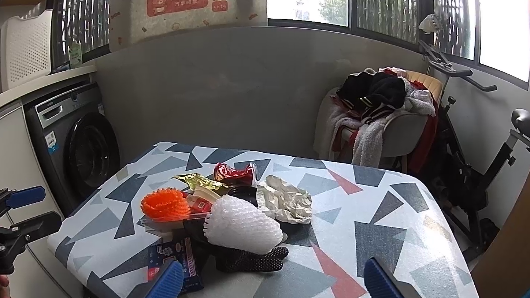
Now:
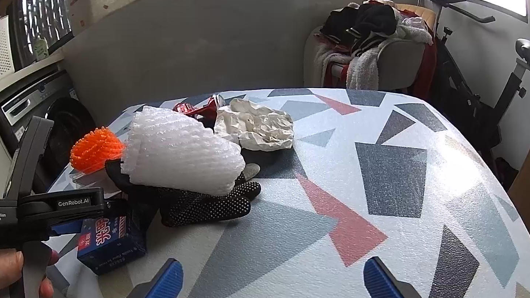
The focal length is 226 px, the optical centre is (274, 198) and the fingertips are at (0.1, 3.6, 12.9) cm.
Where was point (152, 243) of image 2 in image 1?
[208, 281]
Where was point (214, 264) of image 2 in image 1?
out of view
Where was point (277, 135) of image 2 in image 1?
[300, 212]
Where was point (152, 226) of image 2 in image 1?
[206, 267]
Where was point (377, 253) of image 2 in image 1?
out of view
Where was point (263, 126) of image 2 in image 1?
[291, 203]
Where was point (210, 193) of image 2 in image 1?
[256, 253]
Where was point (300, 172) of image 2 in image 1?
[314, 242]
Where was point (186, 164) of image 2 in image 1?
[251, 237]
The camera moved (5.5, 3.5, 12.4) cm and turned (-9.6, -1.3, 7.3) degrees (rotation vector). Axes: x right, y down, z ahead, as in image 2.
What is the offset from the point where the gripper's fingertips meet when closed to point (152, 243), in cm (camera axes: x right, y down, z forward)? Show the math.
In image 1: (208, 281)
Lens distortion: too large to triangulate
Depth by eye ≈ 22.5 cm
Right of the camera ≈ -13.8 cm
Down from the camera ≈ 5.1 cm
From the fingertips = (right, down, depth) − fingertips = (-13.8, 5.1, 22.5) − (0.1, 3.6, 12.9) = (-13.9, 1.5, 9.6) cm
Is that point where the fingertips would close? no
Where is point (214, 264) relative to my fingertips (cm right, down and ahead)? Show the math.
In image 1: out of view, so can't triangulate
Depth by eye ≈ 19.9 cm
Right of the camera ≈ -5.6 cm
Down from the camera ≈ 6.2 cm
From the fingertips = (right, down, depth) − fingertips = (-5.6, 6.2, 19.9) − (0.1, 3.6, 12.9) = (-5.7, 2.6, 7.0) cm
Is that point where the fingertips would close? no
